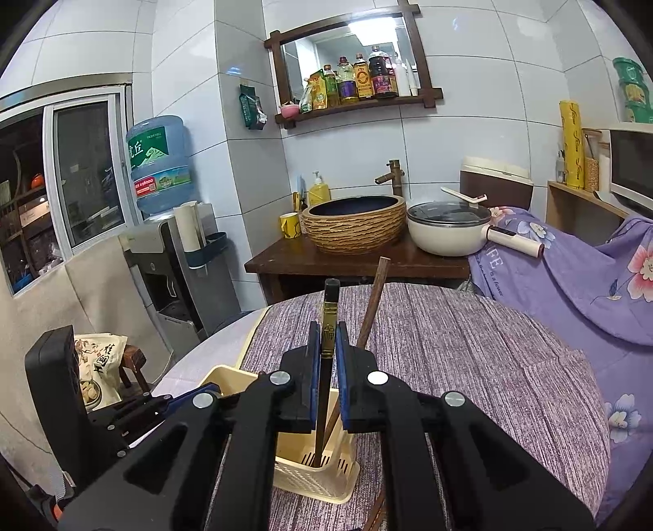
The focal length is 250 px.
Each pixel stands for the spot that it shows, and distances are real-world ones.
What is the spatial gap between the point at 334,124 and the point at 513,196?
0.82 metres

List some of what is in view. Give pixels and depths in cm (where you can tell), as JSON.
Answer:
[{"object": "gold band", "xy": [329, 327]}, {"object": "brown chopstick", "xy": [374, 294], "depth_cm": 16.4}]

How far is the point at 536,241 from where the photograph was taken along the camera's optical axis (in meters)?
0.48

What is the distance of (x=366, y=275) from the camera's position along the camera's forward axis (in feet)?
2.51

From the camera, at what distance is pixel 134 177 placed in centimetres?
73.7

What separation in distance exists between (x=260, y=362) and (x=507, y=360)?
438mm

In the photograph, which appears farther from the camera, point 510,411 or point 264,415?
point 510,411

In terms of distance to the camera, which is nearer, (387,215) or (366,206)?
(387,215)

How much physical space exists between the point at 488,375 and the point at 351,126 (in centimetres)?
107.9

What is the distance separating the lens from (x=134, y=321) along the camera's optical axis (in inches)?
35.15

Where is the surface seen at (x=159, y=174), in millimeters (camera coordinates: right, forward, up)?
(-626, 747, 335)

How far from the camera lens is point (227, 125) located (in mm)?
807

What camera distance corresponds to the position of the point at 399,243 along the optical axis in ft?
2.85

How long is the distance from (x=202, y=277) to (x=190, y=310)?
151mm

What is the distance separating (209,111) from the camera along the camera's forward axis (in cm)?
78.6

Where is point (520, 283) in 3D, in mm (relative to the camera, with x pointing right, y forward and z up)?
(524, 530, -53)

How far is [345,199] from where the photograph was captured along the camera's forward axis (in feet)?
3.53

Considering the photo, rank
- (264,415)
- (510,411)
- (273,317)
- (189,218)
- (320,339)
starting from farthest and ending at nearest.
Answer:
(189,218) > (273,317) > (510,411) > (320,339) > (264,415)
